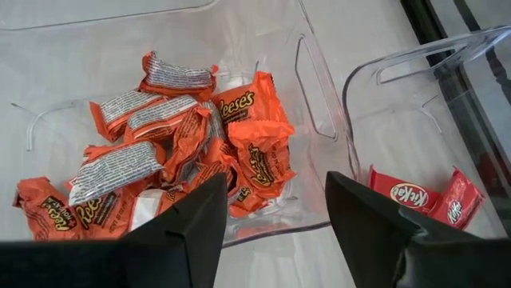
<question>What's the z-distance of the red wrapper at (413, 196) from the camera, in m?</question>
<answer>0.236</answer>
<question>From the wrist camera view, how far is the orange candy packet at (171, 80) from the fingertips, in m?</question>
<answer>0.159</answer>
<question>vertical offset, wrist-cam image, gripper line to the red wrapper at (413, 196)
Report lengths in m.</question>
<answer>down by 0.072</answer>
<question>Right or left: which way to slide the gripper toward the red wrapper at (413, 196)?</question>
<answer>right</answer>
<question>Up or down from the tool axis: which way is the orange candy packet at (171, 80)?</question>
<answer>up</answer>
